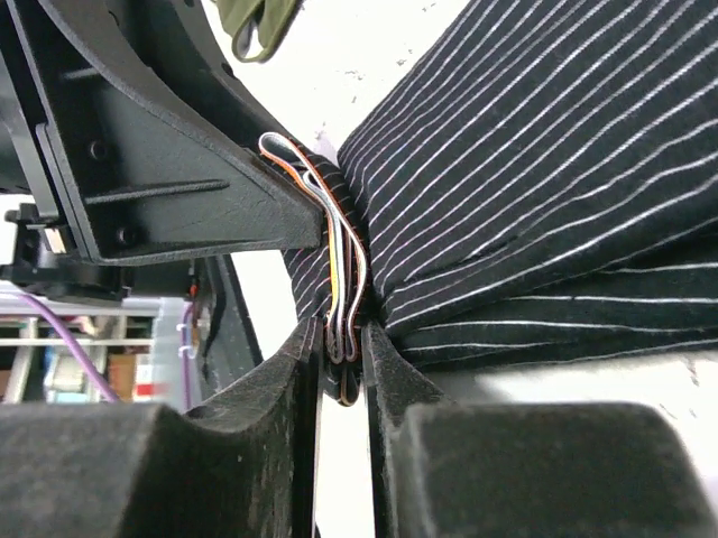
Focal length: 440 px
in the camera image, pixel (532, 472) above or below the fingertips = below
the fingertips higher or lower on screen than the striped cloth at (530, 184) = lower
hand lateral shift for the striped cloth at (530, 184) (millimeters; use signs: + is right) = +42
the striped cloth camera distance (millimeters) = 96
